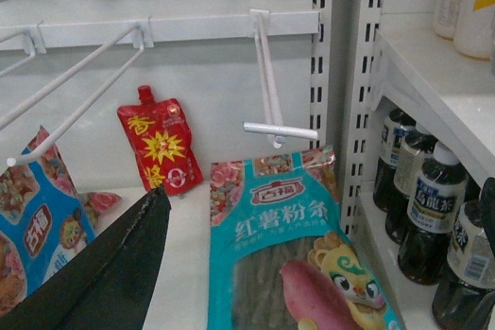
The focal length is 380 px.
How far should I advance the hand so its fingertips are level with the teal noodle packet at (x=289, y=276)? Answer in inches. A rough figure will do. about 8 inches
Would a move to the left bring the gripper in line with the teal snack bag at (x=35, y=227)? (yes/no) yes
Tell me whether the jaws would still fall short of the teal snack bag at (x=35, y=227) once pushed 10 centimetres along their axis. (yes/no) yes
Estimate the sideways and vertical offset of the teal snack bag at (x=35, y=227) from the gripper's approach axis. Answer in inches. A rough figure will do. 9 inches to the left, 7 inches down
